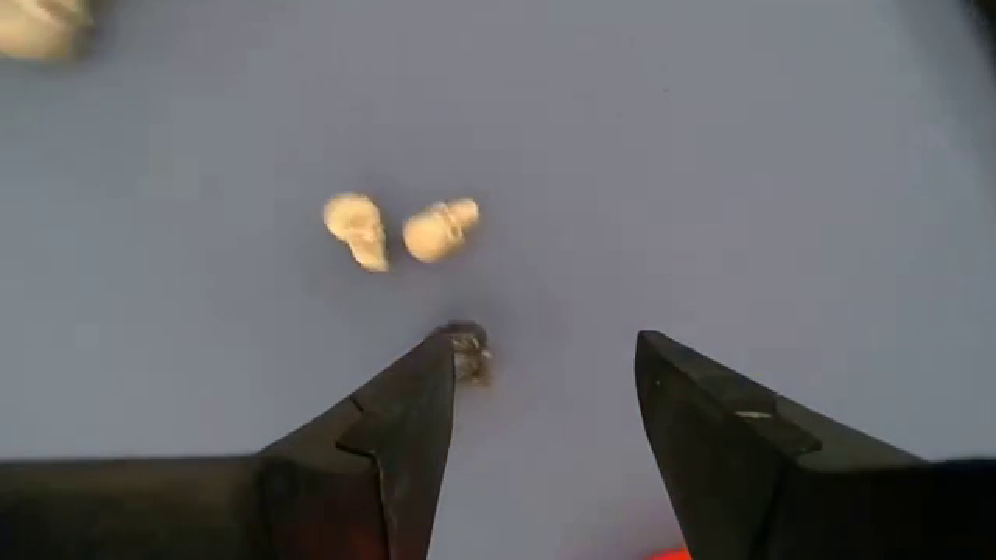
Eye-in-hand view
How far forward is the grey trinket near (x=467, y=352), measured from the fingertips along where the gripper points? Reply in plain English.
The fingertips would draw level with the grey trinket near (x=467, y=352) after a forward move of 48 mm.

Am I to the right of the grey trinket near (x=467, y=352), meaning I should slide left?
Yes

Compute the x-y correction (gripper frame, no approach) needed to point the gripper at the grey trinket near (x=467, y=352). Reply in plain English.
The sideways and vertical offset from the gripper's axis to the grey trinket near (x=467, y=352) is 19 mm left and 24 mm down.

